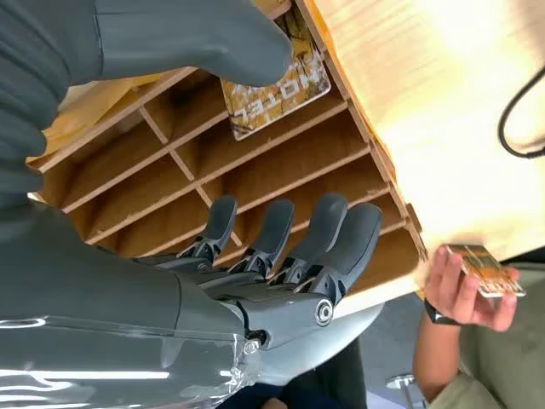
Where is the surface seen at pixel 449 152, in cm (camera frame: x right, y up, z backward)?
(16.9, 4.9, -35.7)

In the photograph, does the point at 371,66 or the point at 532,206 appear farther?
the point at 532,206

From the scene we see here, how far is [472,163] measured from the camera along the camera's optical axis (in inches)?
14.43

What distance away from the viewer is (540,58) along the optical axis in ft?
0.936

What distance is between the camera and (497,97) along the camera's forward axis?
12.27 inches

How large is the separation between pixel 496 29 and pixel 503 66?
0.035m

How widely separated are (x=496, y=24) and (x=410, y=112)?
87mm

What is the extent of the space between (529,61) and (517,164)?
118mm

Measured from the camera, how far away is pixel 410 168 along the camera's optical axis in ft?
1.214

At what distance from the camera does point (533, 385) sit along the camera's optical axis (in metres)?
0.616

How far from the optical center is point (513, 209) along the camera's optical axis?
0.423 m

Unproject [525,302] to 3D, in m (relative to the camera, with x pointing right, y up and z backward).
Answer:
(0.465, -0.181, -0.674)

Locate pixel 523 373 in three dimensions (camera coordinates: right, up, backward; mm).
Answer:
(431, -291, -631)

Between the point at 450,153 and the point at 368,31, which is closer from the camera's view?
the point at 368,31

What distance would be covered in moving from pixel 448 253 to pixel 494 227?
0.204 ft

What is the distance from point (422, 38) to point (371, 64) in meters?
0.040

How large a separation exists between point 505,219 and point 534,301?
0.343 metres

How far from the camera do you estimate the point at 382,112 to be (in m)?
0.320

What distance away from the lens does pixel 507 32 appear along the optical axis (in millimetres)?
269

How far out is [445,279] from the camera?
0.453m

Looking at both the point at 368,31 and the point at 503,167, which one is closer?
the point at 368,31
